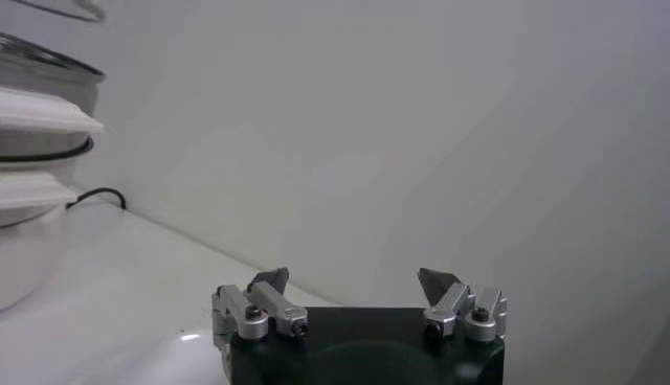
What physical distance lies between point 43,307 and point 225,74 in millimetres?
374

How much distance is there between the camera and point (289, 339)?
0.141 metres

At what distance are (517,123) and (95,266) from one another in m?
0.561

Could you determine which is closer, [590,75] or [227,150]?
[590,75]

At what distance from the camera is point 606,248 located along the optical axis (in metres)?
0.449

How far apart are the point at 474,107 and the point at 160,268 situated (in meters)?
0.471

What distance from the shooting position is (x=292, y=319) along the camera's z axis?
14.2 centimetres

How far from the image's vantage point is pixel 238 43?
0.523 metres

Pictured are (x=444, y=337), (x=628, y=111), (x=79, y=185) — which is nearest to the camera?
(x=444, y=337)

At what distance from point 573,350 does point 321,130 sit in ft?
1.544

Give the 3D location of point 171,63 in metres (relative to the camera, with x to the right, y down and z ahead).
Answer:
(-0.270, -0.210, 0.547)

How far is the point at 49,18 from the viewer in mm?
578

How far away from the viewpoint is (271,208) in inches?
21.03

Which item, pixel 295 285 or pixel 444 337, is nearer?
pixel 444 337

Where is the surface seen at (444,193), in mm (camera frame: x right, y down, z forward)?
(148, -1, 480)

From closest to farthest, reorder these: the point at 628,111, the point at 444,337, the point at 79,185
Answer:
the point at 444,337
the point at 628,111
the point at 79,185

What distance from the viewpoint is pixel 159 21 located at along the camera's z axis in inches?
21.43

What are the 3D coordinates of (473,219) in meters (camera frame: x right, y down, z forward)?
(0.188, 0.035, 0.477)

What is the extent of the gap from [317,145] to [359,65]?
0.128 metres

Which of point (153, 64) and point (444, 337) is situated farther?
point (153, 64)

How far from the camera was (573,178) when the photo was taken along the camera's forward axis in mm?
446

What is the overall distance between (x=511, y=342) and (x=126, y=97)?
2.338 ft

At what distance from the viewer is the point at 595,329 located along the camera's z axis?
0.464 m
